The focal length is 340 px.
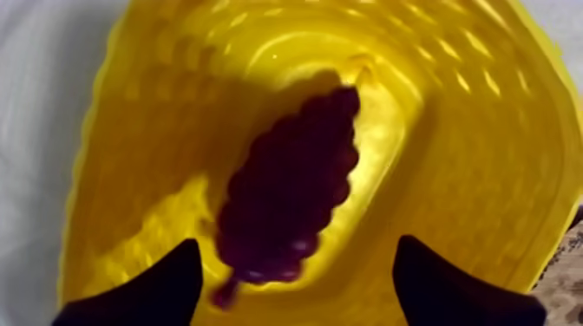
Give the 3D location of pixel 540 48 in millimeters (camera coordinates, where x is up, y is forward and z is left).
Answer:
(50, 108, -107)

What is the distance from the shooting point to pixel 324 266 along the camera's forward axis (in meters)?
0.231

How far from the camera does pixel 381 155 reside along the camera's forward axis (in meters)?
0.208

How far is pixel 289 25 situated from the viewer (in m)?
0.183

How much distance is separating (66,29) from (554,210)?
0.311 meters

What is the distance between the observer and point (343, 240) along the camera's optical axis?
0.226m

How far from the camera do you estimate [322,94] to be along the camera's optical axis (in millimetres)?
195

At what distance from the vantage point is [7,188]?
0.220m

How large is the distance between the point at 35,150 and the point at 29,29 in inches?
3.80

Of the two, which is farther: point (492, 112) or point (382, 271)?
point (382, 271)

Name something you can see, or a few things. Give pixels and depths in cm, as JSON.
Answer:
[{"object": "yellow basket", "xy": [486, 130], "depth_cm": 15.8}]

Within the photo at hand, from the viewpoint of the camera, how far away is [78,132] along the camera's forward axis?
0.210 meters

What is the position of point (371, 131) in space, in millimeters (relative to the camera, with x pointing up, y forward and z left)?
(21, 203, -50)

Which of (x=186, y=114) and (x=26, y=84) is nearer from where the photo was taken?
(x=186, y=114)

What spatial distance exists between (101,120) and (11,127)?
7.32 inches

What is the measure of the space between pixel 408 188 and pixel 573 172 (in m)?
0.110

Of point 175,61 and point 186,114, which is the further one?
point 186,114

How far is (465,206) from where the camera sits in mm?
165
